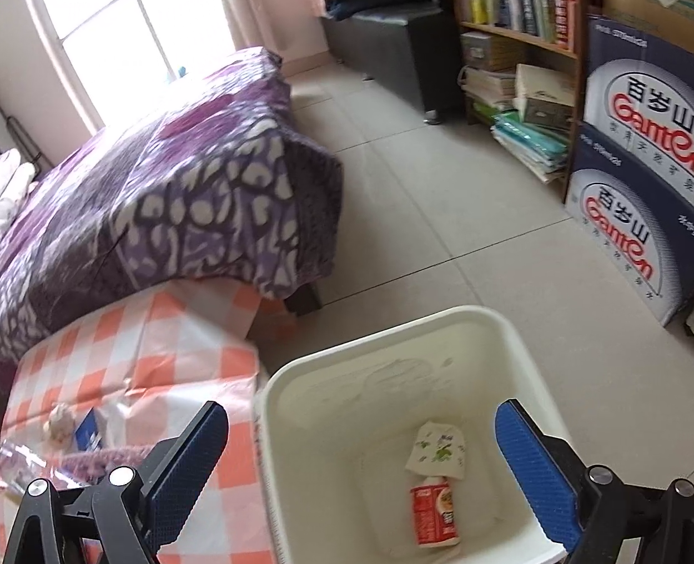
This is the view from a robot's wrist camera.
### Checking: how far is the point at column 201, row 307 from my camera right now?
approximately 17.7 inches

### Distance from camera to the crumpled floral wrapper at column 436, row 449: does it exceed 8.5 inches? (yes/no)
yes

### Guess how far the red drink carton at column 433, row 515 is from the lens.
approximately 14.0 inches

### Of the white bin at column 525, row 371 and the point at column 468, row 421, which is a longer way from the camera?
the point at column 468, row 421

